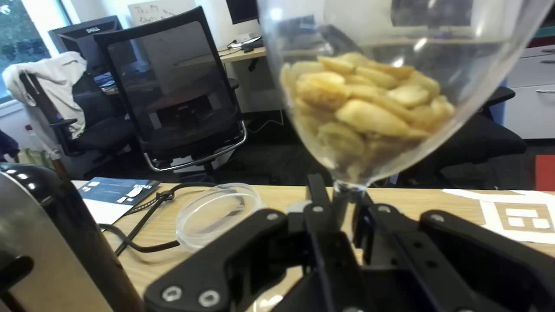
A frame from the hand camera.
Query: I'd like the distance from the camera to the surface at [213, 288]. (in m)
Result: 0.086 metres
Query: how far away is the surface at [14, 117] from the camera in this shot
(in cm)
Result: 273.6 centimetres
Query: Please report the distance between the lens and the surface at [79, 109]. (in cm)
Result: 265.8 centimetres
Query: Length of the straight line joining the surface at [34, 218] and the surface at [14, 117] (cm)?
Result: 331.5 centimetres
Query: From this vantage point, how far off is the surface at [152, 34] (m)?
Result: 1.515 metres
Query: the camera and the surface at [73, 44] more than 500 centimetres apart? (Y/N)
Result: N
